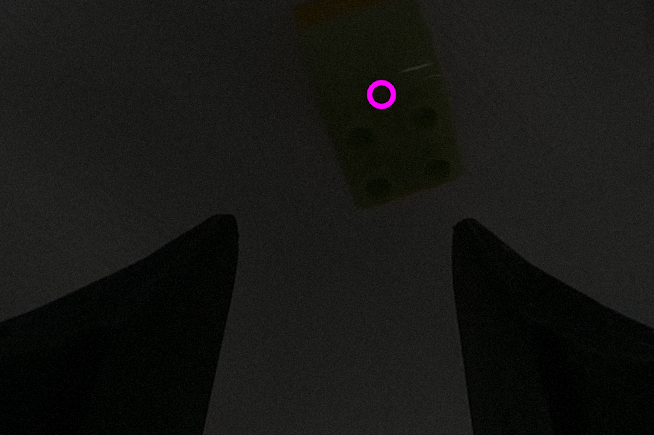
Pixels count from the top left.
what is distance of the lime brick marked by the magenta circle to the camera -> 14.2 centimeters
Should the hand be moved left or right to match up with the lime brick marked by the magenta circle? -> right
